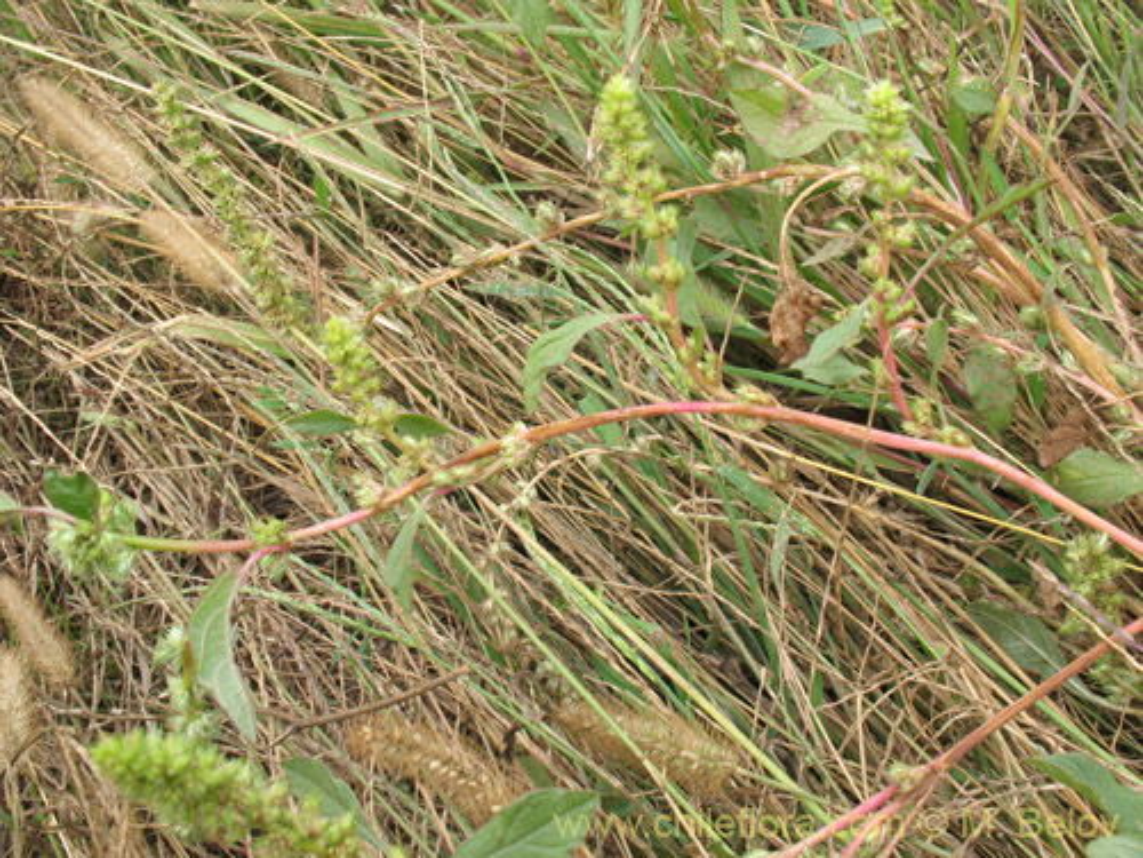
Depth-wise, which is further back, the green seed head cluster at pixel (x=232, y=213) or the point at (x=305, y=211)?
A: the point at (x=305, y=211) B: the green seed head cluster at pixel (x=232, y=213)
A: the point at (x=305, y=211)
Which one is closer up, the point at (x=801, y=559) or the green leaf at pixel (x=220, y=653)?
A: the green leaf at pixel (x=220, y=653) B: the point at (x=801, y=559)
A: the green leaf at pixel (x=220, y=653)
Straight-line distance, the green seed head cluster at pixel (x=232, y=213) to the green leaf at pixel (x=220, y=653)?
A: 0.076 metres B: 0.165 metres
B: 0.165 metres
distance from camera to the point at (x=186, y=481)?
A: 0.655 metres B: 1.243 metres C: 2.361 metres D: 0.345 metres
A: 0.655 metres
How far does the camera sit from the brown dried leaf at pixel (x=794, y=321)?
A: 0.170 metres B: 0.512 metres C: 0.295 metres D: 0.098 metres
B: 0.512 metres
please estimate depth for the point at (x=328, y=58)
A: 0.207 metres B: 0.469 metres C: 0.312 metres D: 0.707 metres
D: 0.707 metres
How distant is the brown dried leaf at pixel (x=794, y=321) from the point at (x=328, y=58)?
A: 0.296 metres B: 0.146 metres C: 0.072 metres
A: 0.296 metres
